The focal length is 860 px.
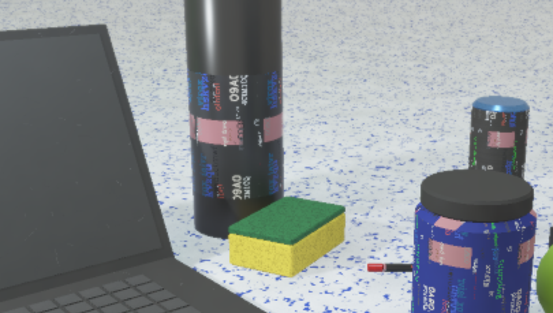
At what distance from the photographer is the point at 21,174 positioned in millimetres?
702

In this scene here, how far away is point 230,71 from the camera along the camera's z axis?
0.774m

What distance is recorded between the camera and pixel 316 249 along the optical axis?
75.4 centimetres

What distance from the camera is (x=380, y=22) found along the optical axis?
96.52 inches

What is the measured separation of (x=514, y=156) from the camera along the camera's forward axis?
0.761m

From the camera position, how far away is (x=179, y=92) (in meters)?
1.488

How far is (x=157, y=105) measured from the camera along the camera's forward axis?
138.4 centimetres

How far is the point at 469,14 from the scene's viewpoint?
268.1cm

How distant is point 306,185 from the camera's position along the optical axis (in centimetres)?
97.8

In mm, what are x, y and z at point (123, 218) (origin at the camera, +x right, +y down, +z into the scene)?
(-126, 52, 734)
